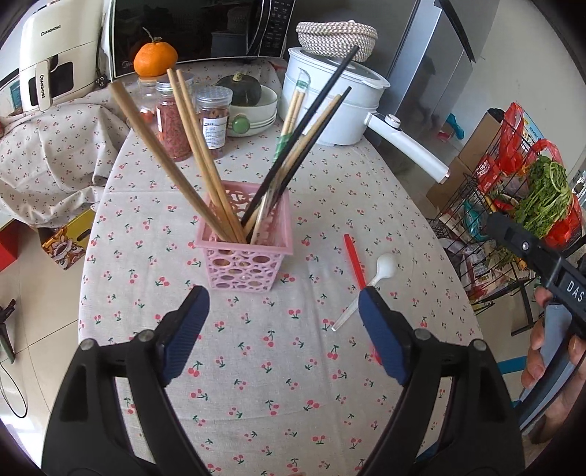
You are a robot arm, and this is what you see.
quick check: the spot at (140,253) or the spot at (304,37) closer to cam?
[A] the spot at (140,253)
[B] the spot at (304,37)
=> [A]
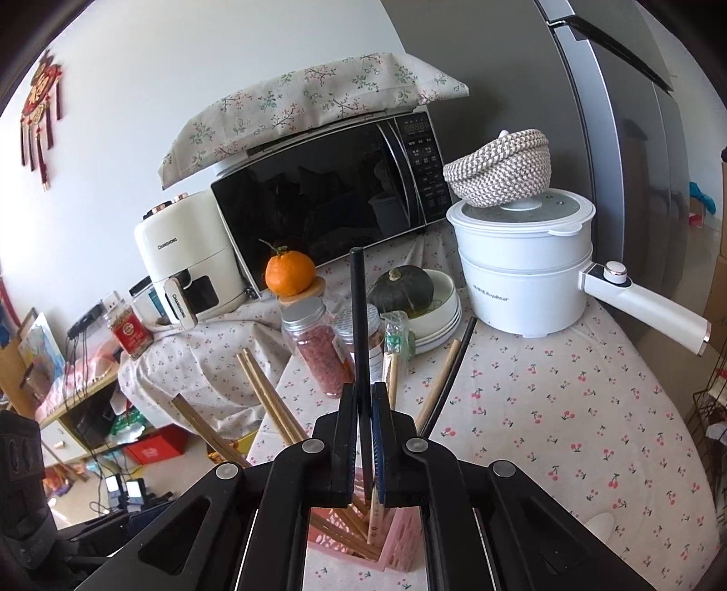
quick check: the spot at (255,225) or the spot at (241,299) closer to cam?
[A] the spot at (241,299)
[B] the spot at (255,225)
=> [B]
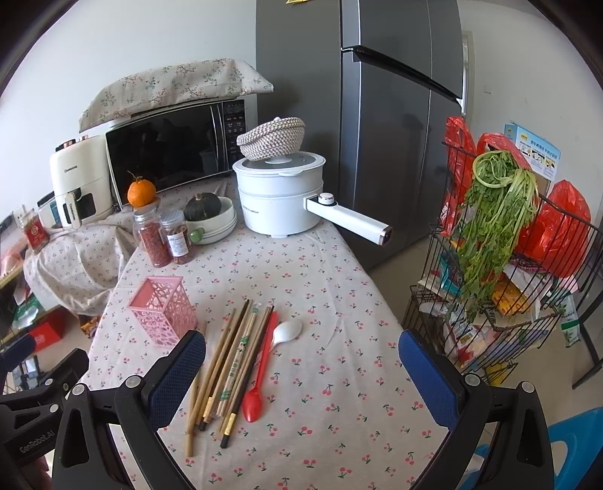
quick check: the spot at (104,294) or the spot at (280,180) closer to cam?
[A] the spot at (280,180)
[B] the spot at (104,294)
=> [A]
